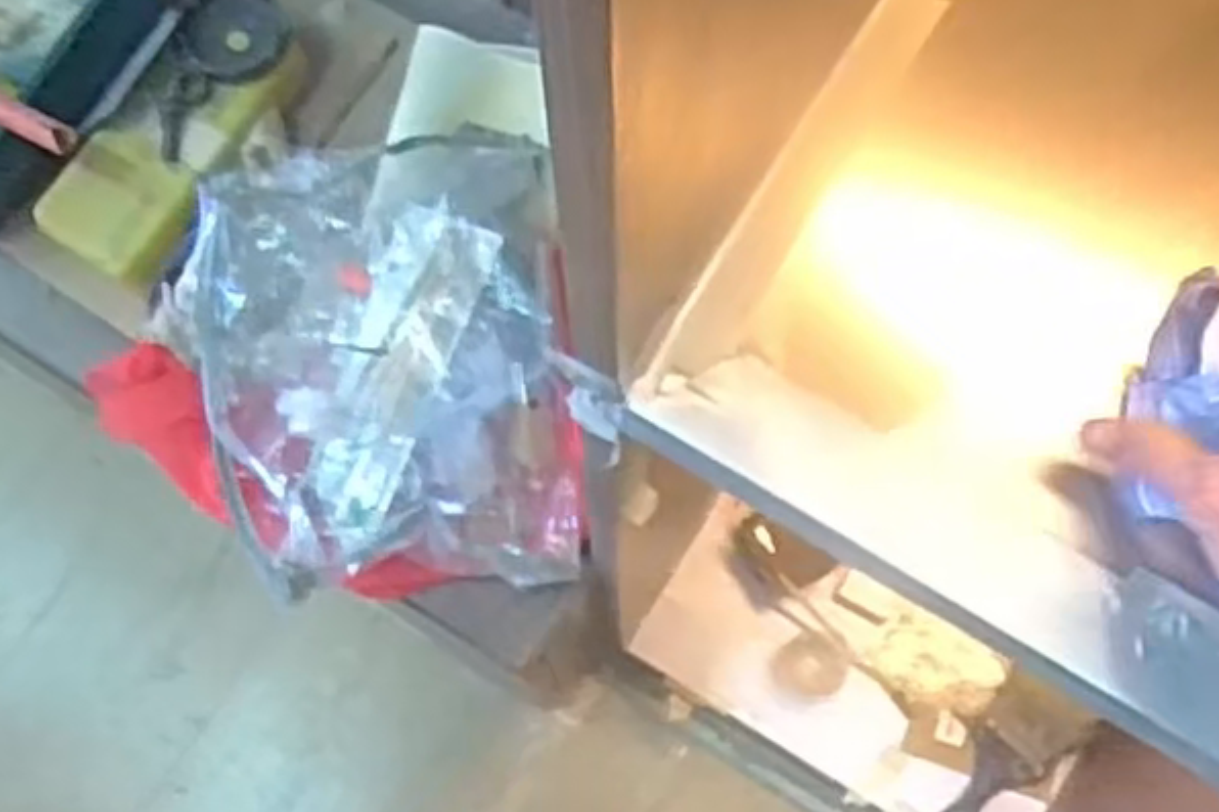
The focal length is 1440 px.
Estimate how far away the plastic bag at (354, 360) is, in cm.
98.1
